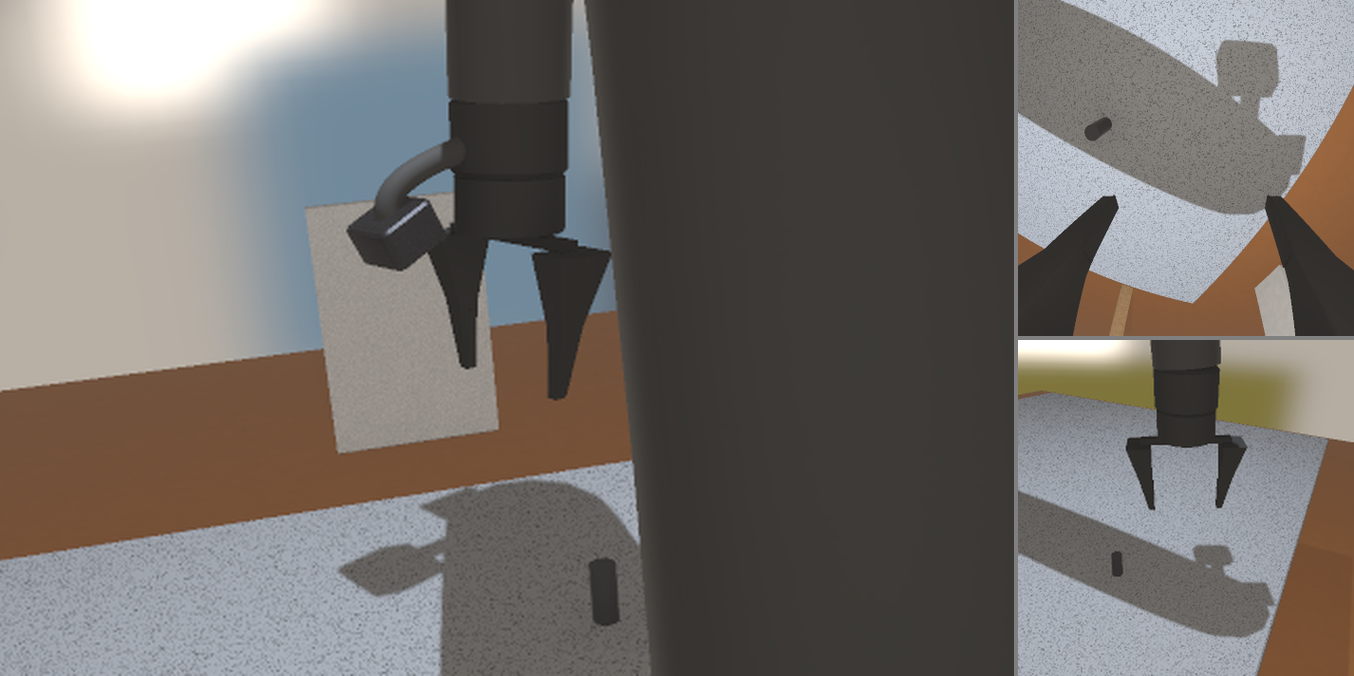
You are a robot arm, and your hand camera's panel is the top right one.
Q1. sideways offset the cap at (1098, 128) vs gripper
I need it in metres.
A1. 0.084 metres left to line up with the cap at (1098, 128).

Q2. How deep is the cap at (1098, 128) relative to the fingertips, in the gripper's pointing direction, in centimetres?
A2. About 7.8 centimetres, forward only.

